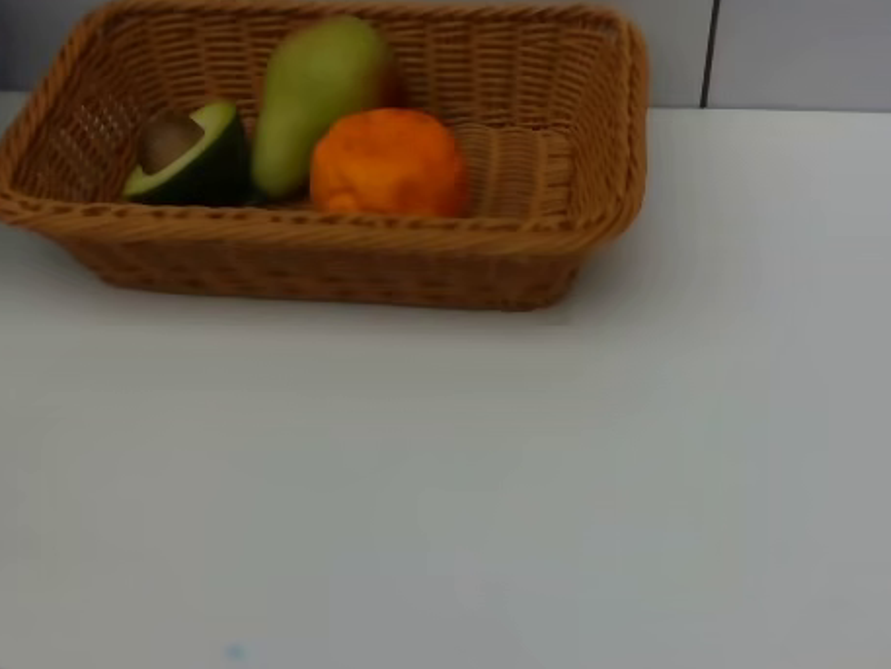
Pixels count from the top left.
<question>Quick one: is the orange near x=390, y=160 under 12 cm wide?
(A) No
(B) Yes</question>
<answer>(B)</answer>
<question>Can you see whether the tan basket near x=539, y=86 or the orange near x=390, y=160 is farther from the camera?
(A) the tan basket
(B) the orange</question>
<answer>(A)</answer>
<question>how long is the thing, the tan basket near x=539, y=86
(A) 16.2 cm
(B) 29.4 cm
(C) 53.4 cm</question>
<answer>(B)</answer>
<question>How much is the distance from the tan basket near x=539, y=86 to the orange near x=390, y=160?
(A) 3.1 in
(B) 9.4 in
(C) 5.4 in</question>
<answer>(C)</answer>
